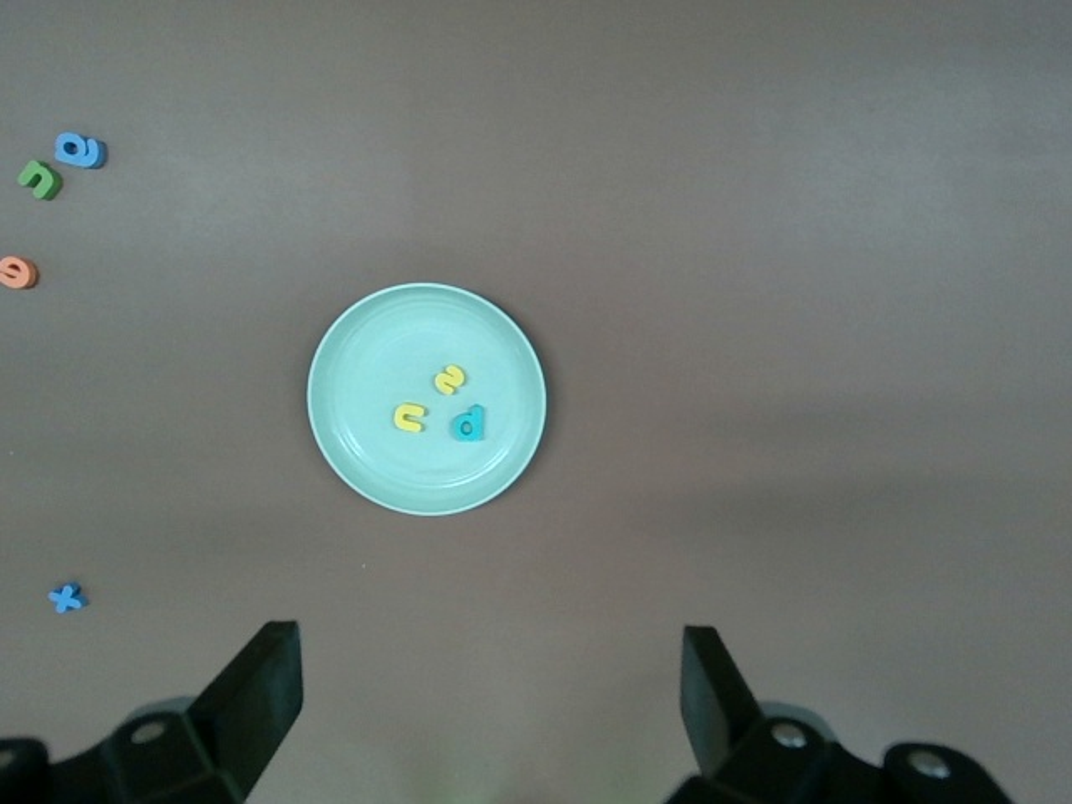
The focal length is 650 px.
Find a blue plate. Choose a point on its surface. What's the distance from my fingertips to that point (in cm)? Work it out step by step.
Where the fingertips would meet: pixel (497, 640), depth ~ 16.4 cm
Blue plate: pixel (429, 347), depth ~ 55.3 cm
Ahead = object depth - fingertip depth = 55.3 - 16.4 = 38.9 cm
Right of the fingertips ~ -8.3 cm
Down from the fingertips ~ -10.8 cm
Distance = sqrt(ahead**2 + right**2 + down**2) = sqrt(38.9**2 + (-8.3)**2 + (-10.8)**2) = 41.2 cm
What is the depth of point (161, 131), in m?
0.522
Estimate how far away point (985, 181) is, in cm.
53.4
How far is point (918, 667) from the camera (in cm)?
62.4
